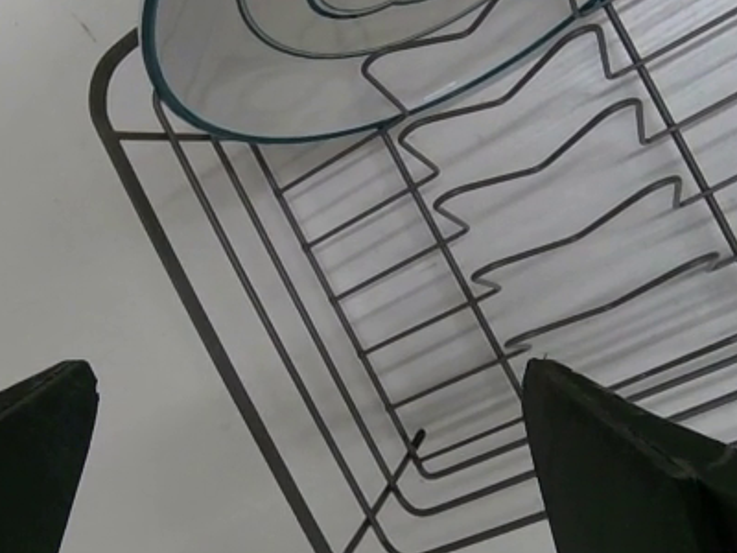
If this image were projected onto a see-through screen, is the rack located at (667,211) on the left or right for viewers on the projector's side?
right
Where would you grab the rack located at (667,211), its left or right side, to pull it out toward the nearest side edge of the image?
right
